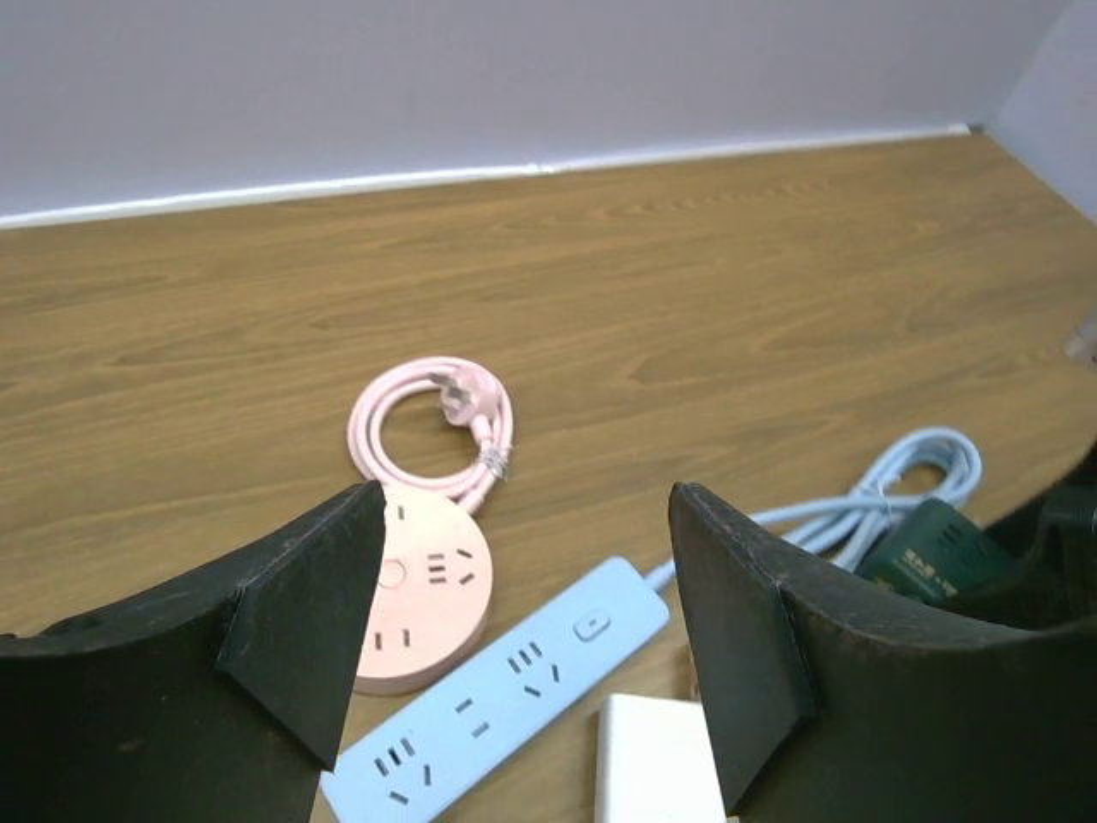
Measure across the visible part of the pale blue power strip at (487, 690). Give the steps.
True size ≈ 4.3 cm
Opposite edges: (465, 661), (524, 741)
Size in pixels = √((524 − 465)² + (741 − 661)²) = 99 px
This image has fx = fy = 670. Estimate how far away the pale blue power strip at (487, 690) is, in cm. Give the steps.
Distance from the camera = focal length × true size ÷ size in pixels = 670 × 4.3 ÷ 99 = 29.1 cm
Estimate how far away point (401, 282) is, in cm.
48.7
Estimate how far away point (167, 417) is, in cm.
39.5
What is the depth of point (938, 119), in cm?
74.0
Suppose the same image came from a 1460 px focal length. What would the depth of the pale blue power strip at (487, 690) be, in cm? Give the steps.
Distance from the camera = focal length × true size ÷ size in pixels = 1460 × 4.3 ÷ 99 = 63.4 cm
